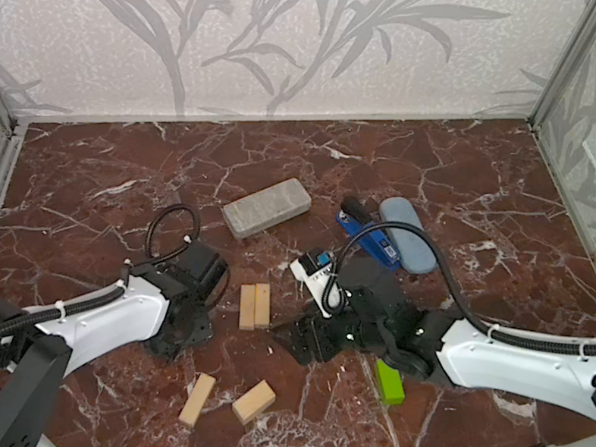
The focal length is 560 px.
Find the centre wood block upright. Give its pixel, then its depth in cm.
(246, 299), 95.3 cm
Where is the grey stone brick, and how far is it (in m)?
(246, 216), 1.039 m
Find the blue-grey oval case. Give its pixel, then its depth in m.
(418, 254), 0.997 m
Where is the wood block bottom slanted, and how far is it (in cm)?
(204, 384), 86.4 cm
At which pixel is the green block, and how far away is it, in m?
(392, 391), 0.837 m
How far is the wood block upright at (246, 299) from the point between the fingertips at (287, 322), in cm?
11.4
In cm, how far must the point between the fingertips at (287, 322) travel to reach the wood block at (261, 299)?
10.5
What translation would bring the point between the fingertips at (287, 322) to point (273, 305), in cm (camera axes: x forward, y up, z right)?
9.8, 0.3, -1.8
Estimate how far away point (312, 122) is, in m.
1.245
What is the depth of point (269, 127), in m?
1.231
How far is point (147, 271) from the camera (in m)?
0.685
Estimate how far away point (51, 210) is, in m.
1.087
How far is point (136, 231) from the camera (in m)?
1.057
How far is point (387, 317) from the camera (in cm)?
67.5
